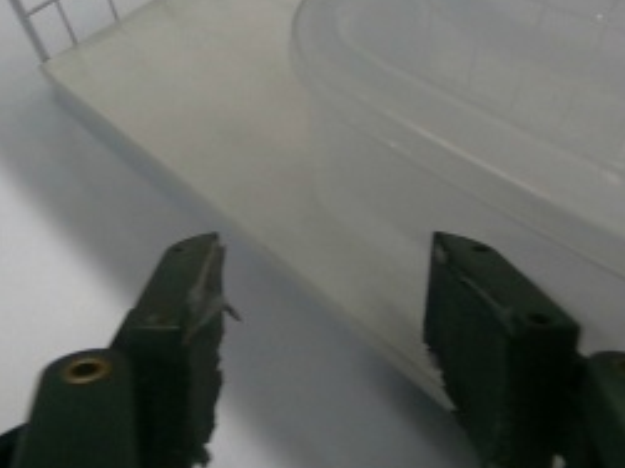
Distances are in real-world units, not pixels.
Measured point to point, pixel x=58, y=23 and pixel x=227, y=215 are 17.8 centimeters apart.
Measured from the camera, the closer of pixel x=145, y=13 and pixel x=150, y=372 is pixel x=150, y=372.
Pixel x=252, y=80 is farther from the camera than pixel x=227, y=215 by 4.5 centimeters.
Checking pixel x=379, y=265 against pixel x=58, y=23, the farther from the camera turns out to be pixel x=58, y=23.
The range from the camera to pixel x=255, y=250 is 19.4 centimeters.
